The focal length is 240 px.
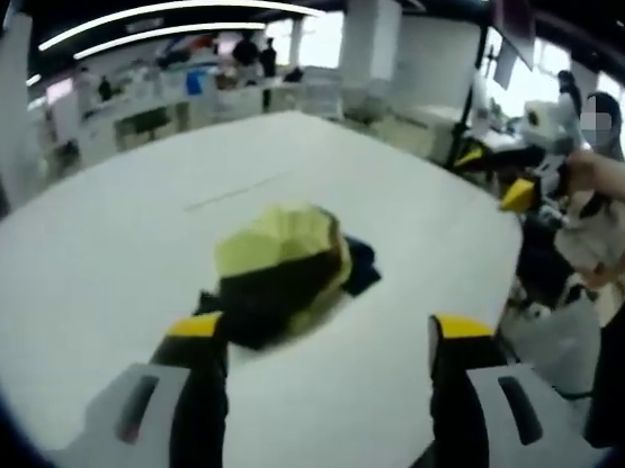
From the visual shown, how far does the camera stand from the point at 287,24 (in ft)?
13.360

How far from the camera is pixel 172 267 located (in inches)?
13.57

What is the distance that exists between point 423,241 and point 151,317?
0.487m

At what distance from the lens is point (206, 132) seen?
0.862 m

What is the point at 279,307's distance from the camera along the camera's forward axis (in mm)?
259

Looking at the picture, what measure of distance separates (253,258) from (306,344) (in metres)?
0.125

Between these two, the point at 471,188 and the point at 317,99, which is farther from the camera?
the point at 317,99

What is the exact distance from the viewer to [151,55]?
126.74 inches

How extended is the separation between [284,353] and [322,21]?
5.879 m

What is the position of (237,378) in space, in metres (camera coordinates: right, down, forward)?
(-0.089, 0.168, 0.231)

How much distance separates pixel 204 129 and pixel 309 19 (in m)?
5.343

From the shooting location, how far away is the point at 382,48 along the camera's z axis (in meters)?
3.190

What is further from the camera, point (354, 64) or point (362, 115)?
point (354, 64)

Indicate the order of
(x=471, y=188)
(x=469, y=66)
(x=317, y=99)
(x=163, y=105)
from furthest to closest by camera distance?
(x=469, y=66) > (x=317, y=99) > (x=163, y=105) > (x=471, y=188)

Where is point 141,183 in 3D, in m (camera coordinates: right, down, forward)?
(-0.481, -0.129, 0.534)

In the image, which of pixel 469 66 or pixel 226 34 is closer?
pixel 469 66

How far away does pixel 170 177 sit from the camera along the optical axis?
0.567 m

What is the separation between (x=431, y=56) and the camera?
3.273 m

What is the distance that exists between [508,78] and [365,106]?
225.3 centimetres

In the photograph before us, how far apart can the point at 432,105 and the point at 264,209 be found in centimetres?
478.9

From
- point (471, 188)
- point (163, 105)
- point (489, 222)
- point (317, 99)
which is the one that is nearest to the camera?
point (489, 222)

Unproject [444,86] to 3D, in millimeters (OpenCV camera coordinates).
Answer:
(2502, -2808, 3424)

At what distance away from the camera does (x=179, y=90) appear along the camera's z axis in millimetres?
1743
